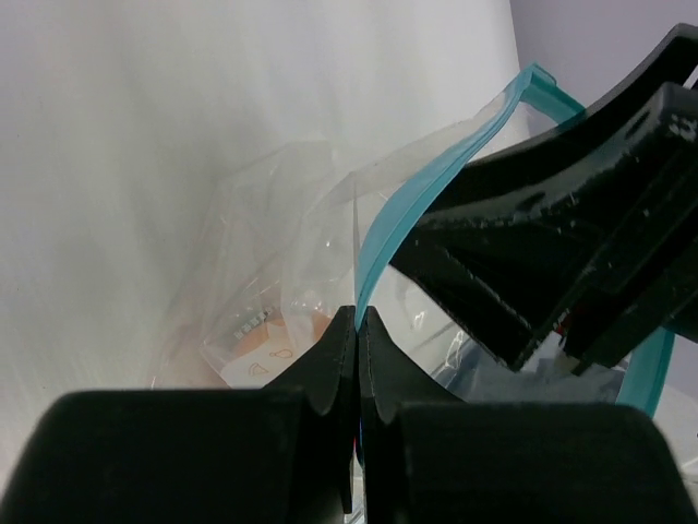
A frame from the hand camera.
> How far off is point x=334, y=371 from whoever took this picture? Round it.
0.09 metres
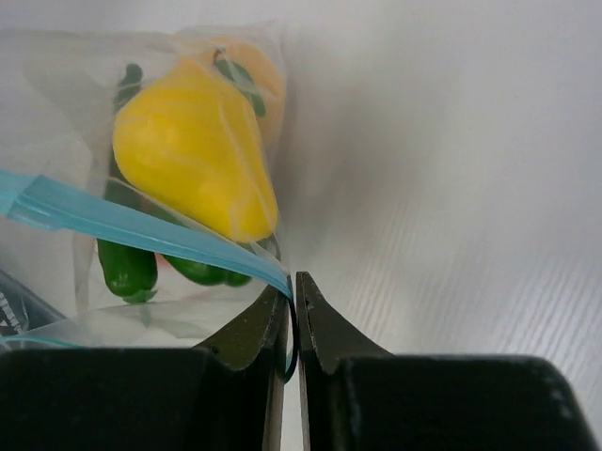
> How far off is point x=422, y=85 from whoever took this picture? Round it.
0.27 metres
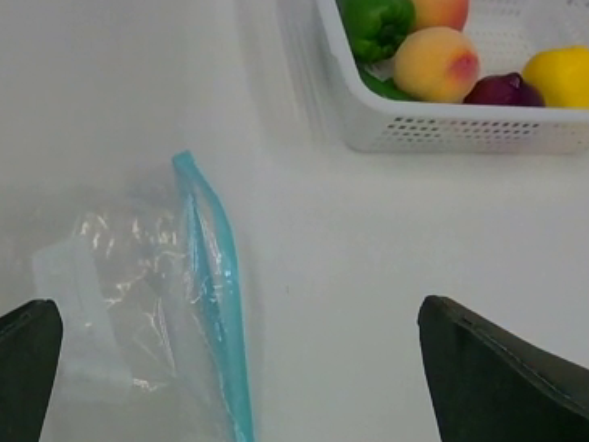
> How far off is point x=70, y=236 from whoever took this picture? Round it.
0.49 metres
